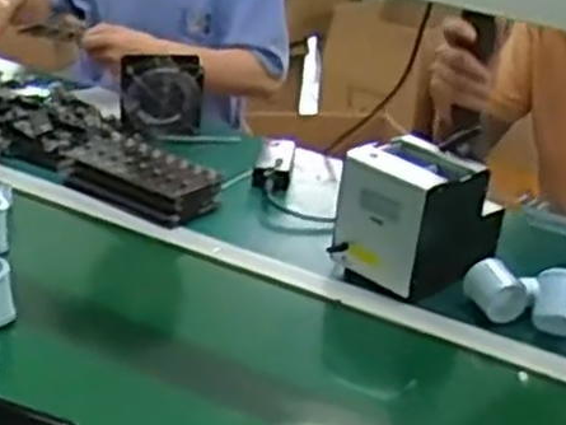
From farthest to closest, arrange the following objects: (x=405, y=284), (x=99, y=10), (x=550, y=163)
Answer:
(x=99, y=10), (x=550, y=163), (x=405, y=284)

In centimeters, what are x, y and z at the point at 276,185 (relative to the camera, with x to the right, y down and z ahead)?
(-0.7, -3.6, 132.4)

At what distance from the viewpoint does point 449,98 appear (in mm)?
1158

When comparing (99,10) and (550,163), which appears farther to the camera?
(99,10)

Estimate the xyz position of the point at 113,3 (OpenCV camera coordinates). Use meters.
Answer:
(-0.301, -0.372, 1.768)

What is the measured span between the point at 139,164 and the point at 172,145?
19.9 cm

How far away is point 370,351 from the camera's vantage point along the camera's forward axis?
1095mm

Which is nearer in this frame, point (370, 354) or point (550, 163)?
point (370, 354)

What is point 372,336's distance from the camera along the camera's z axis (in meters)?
1.083

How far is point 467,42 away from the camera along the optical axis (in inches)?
43.01

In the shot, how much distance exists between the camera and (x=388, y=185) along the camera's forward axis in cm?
105.2

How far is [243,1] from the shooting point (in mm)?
1623

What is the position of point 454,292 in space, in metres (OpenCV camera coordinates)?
(0.203, 0.094, 1.096)

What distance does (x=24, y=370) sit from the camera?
3.225 feet

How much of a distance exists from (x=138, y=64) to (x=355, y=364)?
0.595 m

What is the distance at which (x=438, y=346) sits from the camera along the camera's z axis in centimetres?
102.7

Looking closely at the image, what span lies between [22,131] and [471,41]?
25.86 inches

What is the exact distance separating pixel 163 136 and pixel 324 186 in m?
0.273

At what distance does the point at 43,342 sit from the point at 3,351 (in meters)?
0.041

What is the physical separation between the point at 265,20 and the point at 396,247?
0.674 metres

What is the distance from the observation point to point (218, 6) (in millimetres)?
1670

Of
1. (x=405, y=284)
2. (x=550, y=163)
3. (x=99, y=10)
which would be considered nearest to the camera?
(x=405, y=284)
